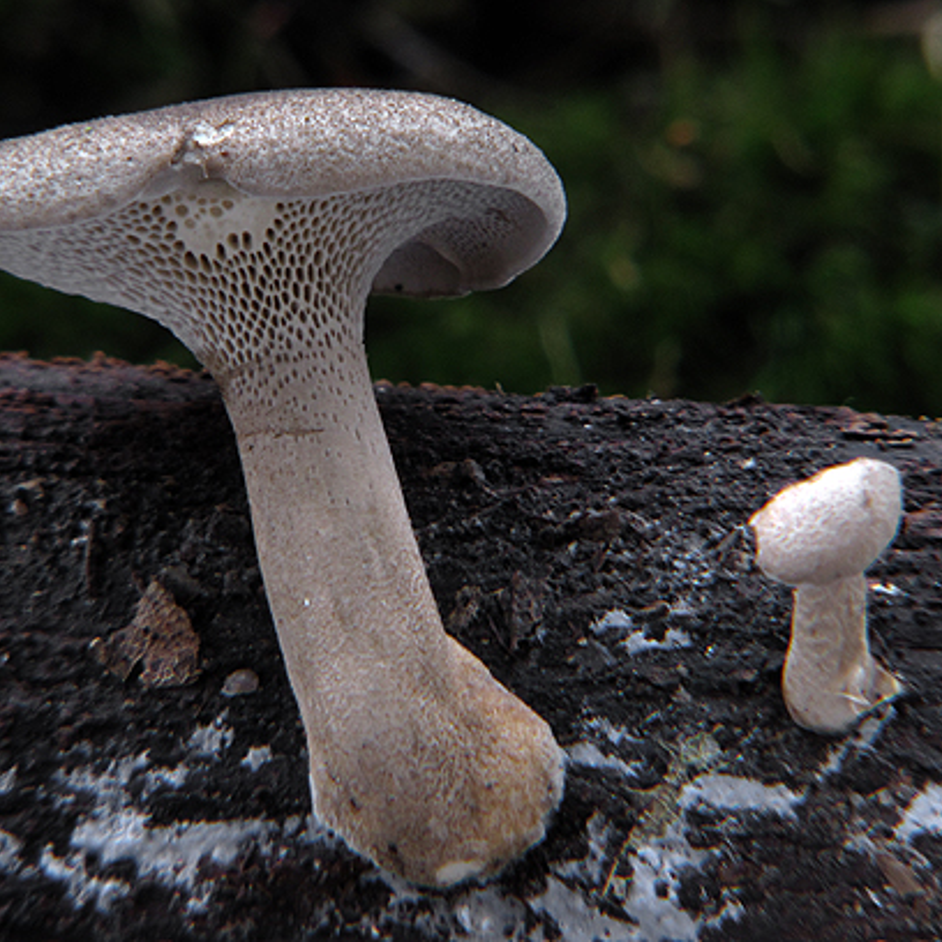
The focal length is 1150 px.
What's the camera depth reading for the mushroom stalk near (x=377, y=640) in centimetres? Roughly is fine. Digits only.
6

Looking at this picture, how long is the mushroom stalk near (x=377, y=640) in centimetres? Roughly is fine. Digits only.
3

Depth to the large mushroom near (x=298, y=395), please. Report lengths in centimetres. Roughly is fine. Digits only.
6

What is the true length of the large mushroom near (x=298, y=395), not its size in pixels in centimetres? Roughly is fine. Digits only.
4

